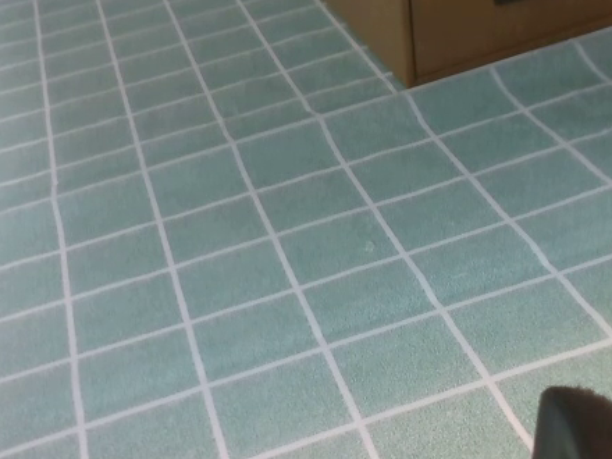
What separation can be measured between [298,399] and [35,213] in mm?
196

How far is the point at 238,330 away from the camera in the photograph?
334 millimetres

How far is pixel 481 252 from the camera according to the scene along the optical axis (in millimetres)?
348

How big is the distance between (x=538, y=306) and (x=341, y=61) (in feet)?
0.771

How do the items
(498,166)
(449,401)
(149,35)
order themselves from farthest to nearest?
1. (149,35)
2. (498,166)
3. (449,401)

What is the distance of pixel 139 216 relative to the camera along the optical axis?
40.9 cm

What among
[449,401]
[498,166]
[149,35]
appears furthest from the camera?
[149,35]

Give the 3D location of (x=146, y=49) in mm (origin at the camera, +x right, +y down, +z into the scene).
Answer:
(-105, -119, 565)

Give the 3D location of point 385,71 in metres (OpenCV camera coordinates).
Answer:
(0.045, -0.089, 0.485)

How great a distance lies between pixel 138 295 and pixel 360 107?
0.556ft

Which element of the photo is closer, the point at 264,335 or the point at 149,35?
the point at 264,335

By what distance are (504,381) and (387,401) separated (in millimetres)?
41

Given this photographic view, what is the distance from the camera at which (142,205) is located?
41.6 cm

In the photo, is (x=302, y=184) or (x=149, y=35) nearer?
(x=302, y=184)

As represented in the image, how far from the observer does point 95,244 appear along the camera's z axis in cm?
39.6

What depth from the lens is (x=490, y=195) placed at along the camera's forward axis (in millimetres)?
378

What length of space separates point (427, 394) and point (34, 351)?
6.34 inches

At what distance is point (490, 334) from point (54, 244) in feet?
0.688

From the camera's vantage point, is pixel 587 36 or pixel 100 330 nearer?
pixel 100 330

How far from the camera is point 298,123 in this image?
17.98 inches

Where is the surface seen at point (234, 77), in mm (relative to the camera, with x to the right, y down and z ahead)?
(-43, -91, 513)

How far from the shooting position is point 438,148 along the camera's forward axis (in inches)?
16.34

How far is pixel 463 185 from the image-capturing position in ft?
1.270
